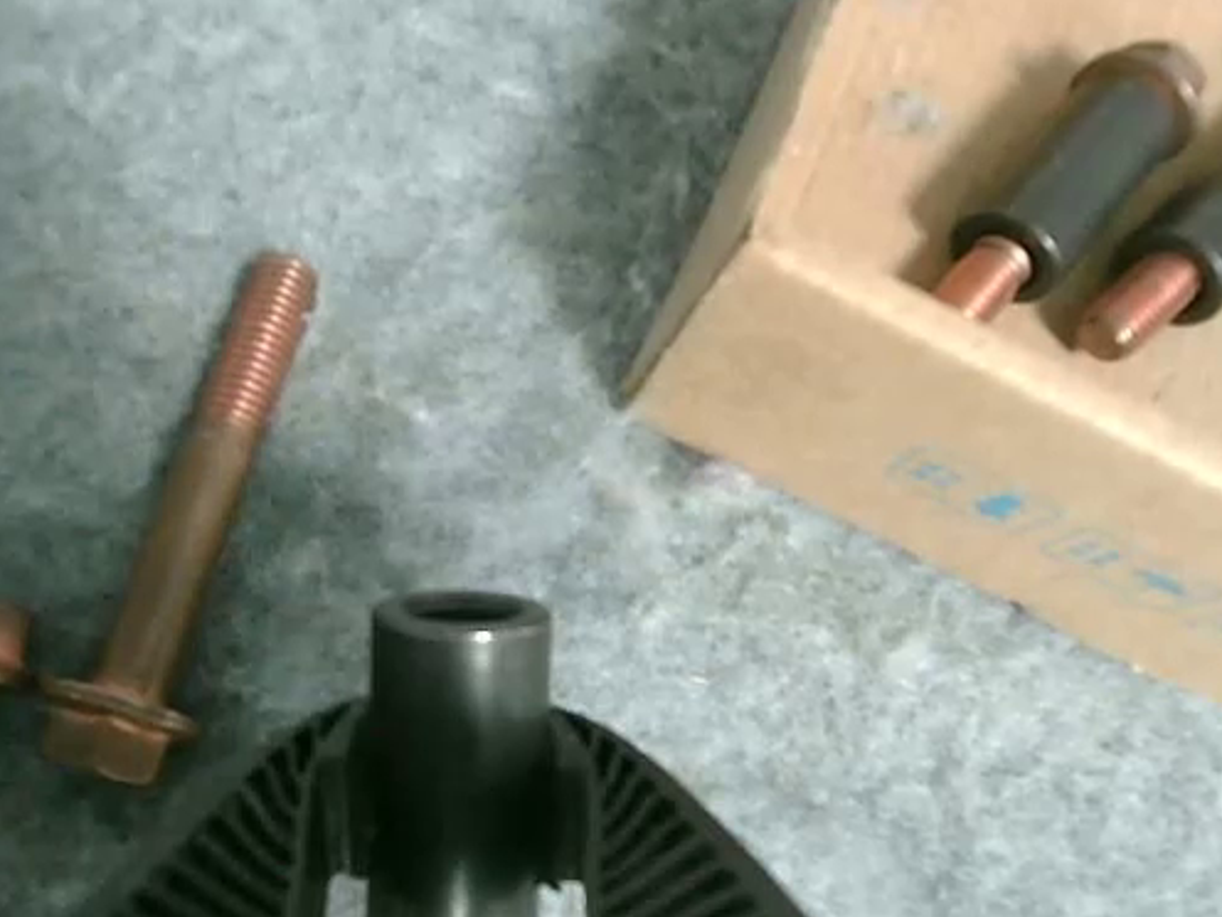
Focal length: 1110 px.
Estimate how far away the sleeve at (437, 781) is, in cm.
11.6
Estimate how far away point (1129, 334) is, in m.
0.166
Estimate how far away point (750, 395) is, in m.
0.138
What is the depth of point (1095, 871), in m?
0.155
